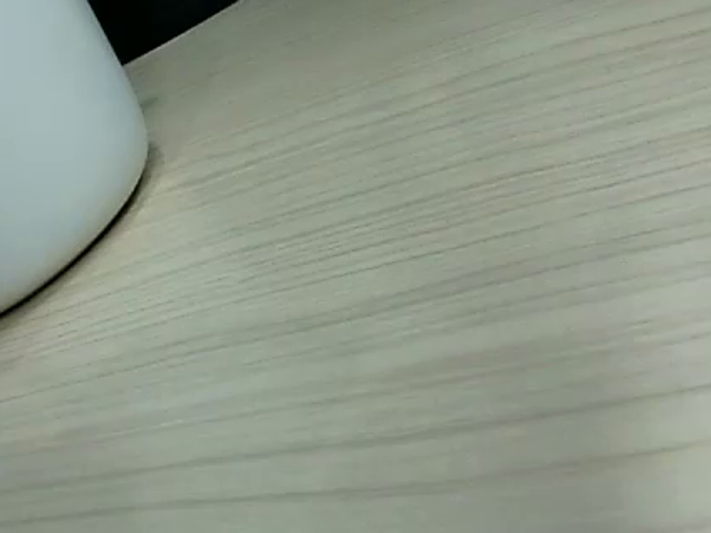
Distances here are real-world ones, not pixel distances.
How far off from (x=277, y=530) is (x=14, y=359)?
0.311 ft

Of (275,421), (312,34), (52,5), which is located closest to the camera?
(275,421)

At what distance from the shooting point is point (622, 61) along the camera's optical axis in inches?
6.24

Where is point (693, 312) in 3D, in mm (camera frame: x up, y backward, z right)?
(-5, -102, 36)

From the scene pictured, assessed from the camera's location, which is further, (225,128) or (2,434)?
(225,128)

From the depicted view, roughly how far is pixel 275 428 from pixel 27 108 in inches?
3.80

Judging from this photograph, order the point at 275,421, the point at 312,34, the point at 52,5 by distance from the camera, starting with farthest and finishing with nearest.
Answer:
1. the point at 312,34
2. the point at 52,5
3. the point at 275,421

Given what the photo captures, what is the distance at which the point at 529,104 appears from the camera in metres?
0.161

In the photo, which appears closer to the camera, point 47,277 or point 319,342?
point 319,342

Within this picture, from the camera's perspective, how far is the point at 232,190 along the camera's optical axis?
19.3 centimetres

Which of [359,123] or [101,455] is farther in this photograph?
[359,123]

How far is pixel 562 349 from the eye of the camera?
0.356ft

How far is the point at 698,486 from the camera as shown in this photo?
0.084 metres

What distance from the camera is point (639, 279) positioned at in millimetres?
112

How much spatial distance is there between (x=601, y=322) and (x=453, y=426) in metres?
0.020

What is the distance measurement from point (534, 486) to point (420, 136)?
3.47 inches

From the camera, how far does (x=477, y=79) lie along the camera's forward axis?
180mm

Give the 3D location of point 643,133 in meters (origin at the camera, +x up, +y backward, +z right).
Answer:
(0.019, -0.137, 0.041)

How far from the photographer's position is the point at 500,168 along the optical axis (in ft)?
0.488

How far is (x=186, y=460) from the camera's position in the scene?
0.126 metres

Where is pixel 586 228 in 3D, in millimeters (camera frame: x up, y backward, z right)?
(5, -125, 29)

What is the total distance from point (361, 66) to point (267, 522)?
13.0 centimetres

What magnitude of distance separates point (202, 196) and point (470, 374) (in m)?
0.099
